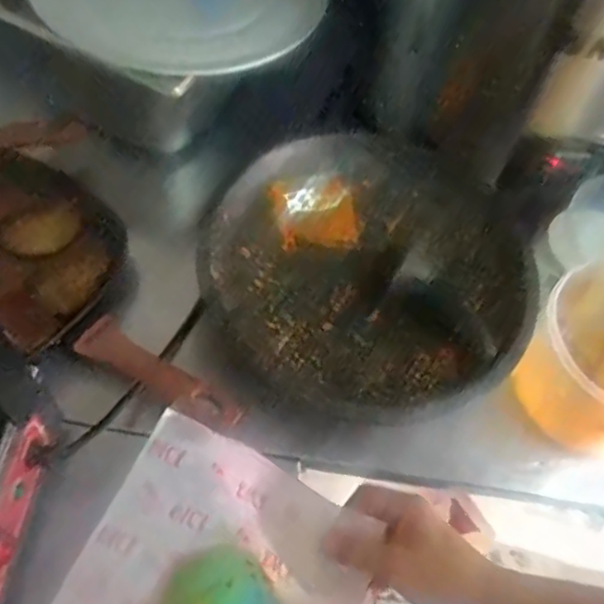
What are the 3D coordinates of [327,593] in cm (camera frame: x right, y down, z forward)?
(2.1, 23.7, 50.5)

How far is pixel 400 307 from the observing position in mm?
643

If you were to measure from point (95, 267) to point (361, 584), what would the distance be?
16.46 inches

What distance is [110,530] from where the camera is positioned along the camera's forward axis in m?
0.56

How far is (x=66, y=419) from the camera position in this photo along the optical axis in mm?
598

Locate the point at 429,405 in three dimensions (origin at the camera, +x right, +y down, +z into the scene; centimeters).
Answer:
(11.7, 9.5, 56.9)

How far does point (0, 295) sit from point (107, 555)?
0.28 meters

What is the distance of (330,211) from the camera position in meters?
0.71

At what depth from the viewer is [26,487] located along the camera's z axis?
494 mm

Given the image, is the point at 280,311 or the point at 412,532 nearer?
the point at 412,532

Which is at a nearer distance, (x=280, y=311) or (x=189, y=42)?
(x=280, y=311)

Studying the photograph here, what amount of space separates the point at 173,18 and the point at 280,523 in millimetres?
729

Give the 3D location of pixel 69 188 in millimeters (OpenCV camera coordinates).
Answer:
(-259, -127, 693)

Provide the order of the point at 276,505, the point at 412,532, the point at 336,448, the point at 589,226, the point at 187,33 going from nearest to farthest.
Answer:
the point at 412,532 < the point at 276,505 < the point at 336,448 < the point at 589,226 < the point at 187,33

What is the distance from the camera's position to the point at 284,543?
1.744 ft

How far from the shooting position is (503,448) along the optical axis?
0.66 meters

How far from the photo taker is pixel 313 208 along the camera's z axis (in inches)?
27.81

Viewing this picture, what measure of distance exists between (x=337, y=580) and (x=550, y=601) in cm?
16.0

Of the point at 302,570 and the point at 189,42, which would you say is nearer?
the point at 302,570

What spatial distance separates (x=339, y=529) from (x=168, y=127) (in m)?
0.53

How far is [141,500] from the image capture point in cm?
57.0

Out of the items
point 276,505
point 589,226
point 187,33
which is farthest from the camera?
point 187,33

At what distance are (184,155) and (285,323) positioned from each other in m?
0.30
